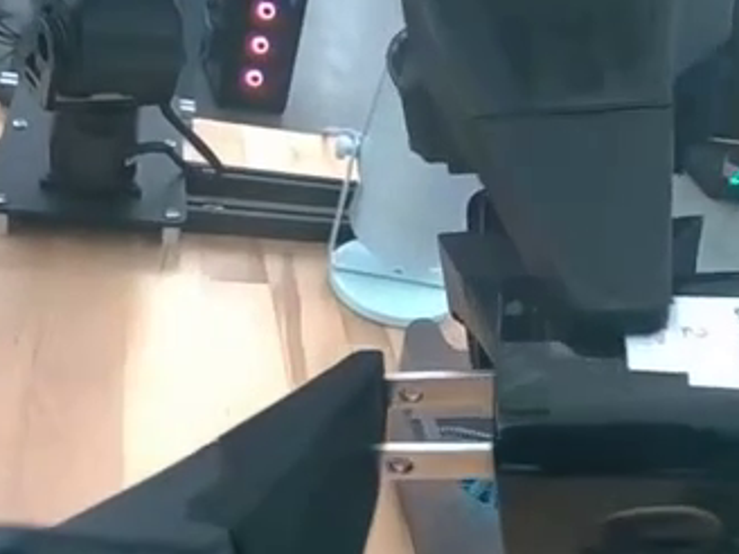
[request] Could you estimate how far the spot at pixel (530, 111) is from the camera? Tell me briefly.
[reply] Maybe 4.1 inches.
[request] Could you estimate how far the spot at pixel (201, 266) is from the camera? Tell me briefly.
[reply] Maybe 22.2 inches.
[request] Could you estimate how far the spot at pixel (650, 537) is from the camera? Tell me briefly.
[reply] Maybe 3.3 inches.
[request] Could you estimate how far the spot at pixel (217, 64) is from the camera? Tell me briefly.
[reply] Maybe 118.0 inches.
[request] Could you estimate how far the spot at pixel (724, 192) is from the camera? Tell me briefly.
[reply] Maybe 130.5 inches.
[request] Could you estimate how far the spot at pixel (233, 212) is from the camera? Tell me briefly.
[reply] Maybe 23.6 inches.
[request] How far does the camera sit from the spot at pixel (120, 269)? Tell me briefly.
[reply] Somewhere near 21.2 inches.
